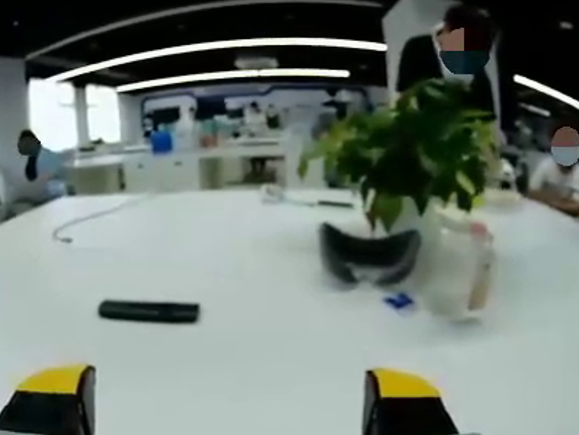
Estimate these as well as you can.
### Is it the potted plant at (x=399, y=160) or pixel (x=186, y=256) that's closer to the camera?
Closer: the potted plant at (x=399, y=160)

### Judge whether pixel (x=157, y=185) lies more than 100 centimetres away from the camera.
Yes

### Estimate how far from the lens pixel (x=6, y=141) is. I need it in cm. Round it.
Roughly 260 centimetres.

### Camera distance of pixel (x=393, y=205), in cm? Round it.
Approximately 48 centimetres.

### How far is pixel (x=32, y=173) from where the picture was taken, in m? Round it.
Around 1.86 metres.

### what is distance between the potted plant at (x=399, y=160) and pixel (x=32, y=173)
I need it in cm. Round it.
Looks like 266 centimetres.

